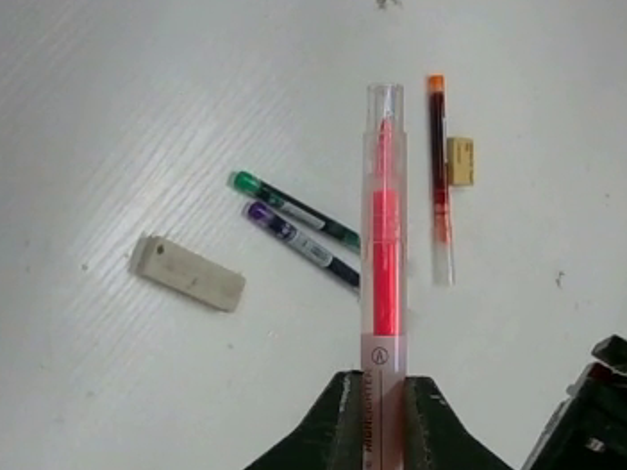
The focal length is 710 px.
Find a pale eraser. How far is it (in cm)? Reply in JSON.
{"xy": [159, 260], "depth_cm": 33.7}
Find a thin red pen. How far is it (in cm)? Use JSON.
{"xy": [384, 143], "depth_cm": 13.8}
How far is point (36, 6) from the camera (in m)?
0.303
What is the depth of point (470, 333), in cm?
51.4
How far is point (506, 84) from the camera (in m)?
0.525
